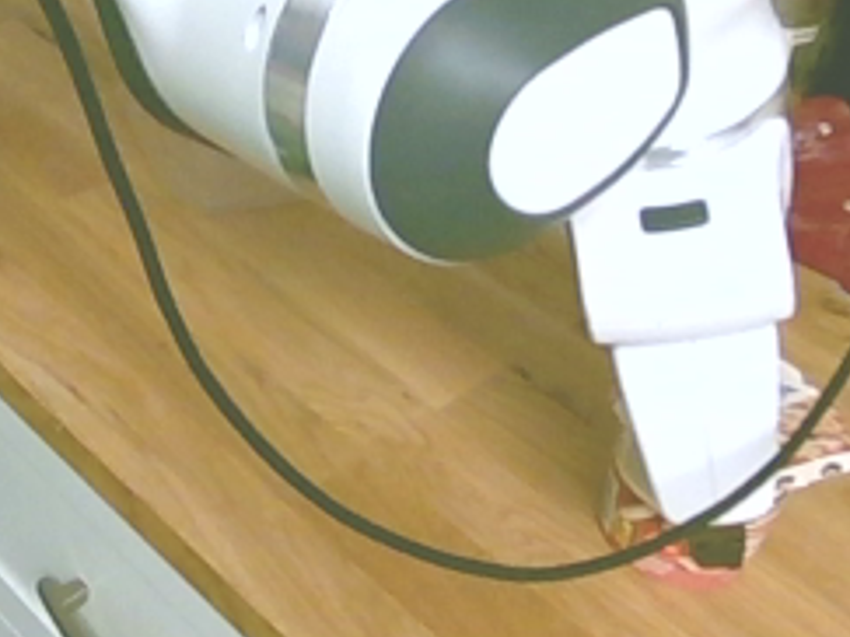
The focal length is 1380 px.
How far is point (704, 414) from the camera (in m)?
0.432
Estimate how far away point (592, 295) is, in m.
0.429
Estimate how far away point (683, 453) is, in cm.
44.1
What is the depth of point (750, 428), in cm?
43.2
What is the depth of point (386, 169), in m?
0.358
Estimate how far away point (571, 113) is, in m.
0.364
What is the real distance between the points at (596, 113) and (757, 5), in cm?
8.3
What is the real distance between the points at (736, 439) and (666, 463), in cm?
2.4
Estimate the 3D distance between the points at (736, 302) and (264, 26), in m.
0.163
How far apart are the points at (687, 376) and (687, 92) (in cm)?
9.4
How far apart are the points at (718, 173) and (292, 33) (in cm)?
15.0
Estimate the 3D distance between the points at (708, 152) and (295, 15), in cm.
14.4
